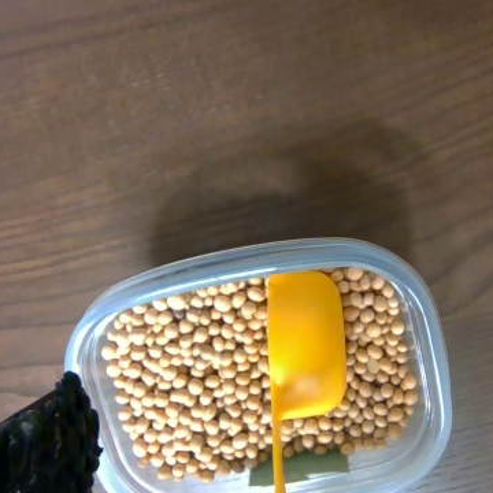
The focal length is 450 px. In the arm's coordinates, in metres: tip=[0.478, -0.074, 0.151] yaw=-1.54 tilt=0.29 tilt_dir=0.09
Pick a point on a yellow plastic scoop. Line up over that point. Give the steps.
Yellow plastic scoop: pixel (304, 327)
Where the gripper would land: (303, 297)
Gap right in the image: about 0.001 m
Gap up in the image: about -0.012 m
Image right, in the arm's axes = (cos(yaw), sin(yaw)) = (cos(-1.54), sin(-1.54)) = (0.031, -1.000)
Image up, in the arm's axes = (-sin(yaw), cos(yaw)) = (1.000, 0.031)
Move = gap right * image right + gap up * image up = 0.001 * (0.031, -1.000) + (-0.012) * (1.000, 0.031) = (-0.012, -0.001) m
Goal = tip + move = (0.478, -0.074) + (-0.012, -0.001) = (0.466, -0.075) m
Length of the move = sqrt((-0.012)^2 + (-0.001)^2) = 0.012 m
Lined up already (within 0.02 m)? 0.012 < 0.02, so yes
